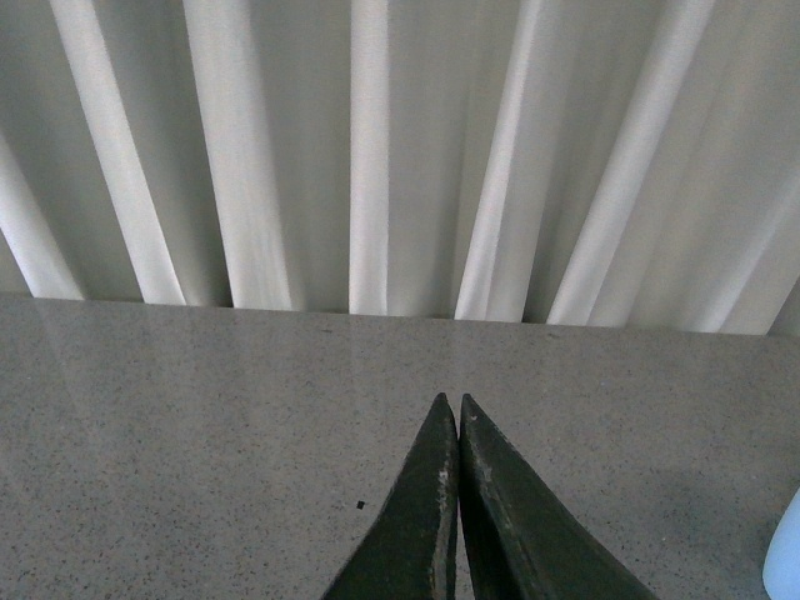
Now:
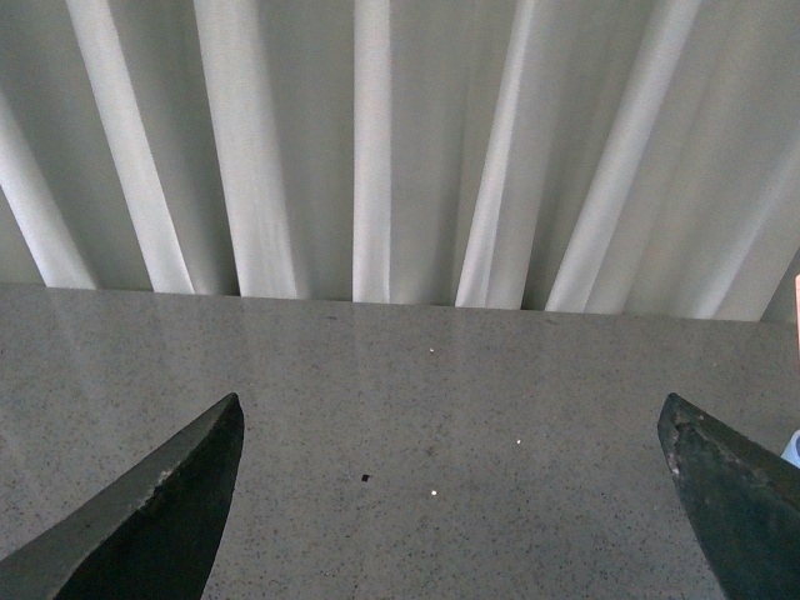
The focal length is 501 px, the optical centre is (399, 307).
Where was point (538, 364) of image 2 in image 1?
[540, 380]
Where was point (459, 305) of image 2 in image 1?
[458, 318]
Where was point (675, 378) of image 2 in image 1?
[682, 396]
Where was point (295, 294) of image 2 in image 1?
[290, 305]
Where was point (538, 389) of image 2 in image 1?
[540, 408]
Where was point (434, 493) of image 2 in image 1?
hidden
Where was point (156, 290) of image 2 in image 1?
[146, 301]
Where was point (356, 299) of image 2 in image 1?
[353, 311]
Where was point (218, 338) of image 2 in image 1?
[209, 351]
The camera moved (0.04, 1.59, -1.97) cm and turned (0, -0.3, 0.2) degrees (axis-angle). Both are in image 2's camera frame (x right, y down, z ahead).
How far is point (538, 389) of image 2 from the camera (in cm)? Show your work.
In image 1: (540, 408)
Lens distortion: small
Corrected for the turn = (540, 408) rotated by (0, 0.3, -0.2) degrees = (543, 408)
Shift in y = 408 - 389 = 19 px
Pixels from centre = 408 - 307 = 101 px
Depth = (focal length × move down - pixels from centre × move ahead) / shift = (501 × 1.59 - 101 × (-1.97)) / 19 = (796.59 - (-198.97)) / 19 = 995.56 / 19 = 52.4 cm
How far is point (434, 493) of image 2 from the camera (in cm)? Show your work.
In image 1: hidden, so can't triangulate
Depth by eye ≈ 41.1 cm
